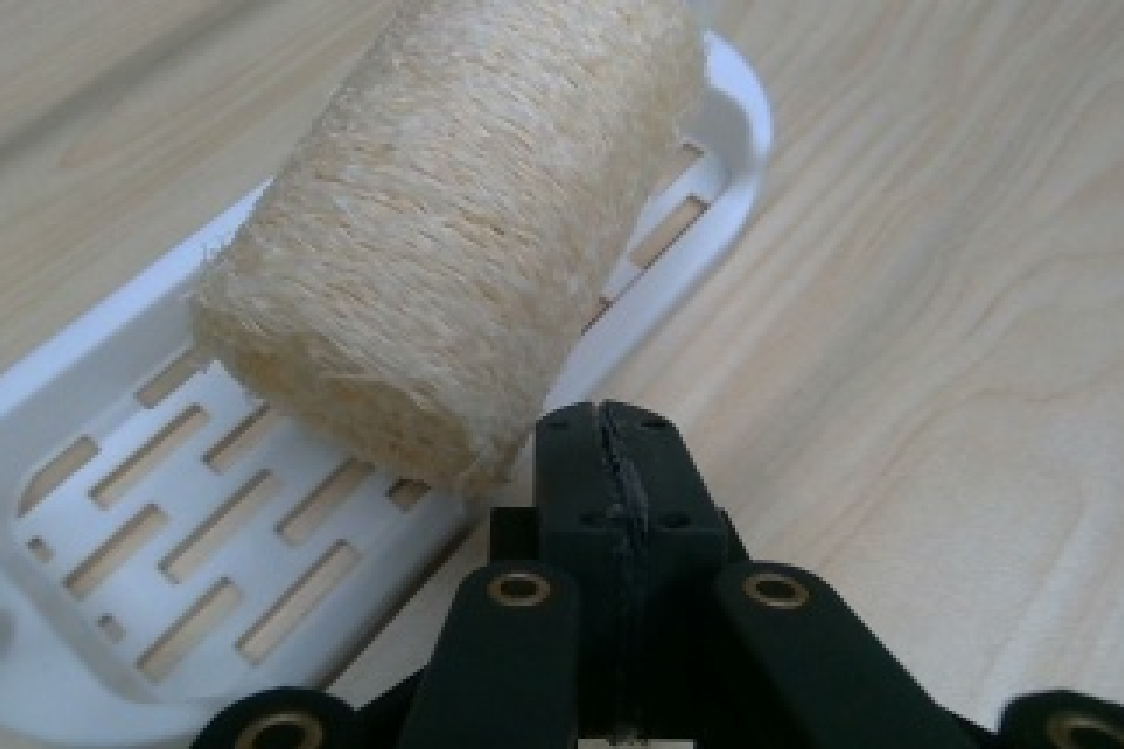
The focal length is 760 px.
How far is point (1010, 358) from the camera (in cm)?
14.0
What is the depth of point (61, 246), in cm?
14.4
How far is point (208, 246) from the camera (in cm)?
12.6
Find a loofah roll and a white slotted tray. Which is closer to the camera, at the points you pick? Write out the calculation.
Loofah roll: pixel (393, 302), depth ≈ 8.9 cm
White slotted tray: pixel (194, 554), depth ≈ 11.8 cm
Depths: 8.9 < 11.8
Closer: loofah roll
